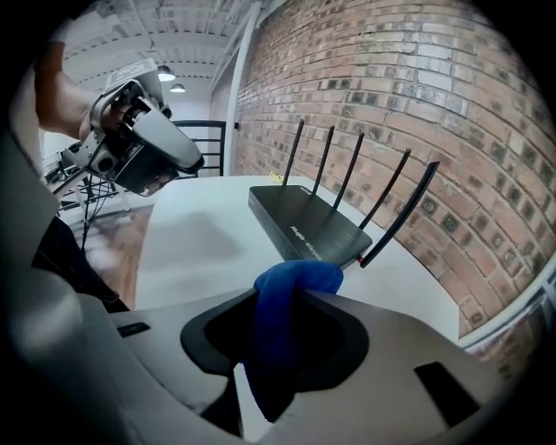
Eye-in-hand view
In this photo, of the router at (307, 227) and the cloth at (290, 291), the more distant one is the router.
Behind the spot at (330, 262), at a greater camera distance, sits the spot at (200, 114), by 3105 mm.
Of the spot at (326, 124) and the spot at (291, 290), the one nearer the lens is the spot at (291, 290).
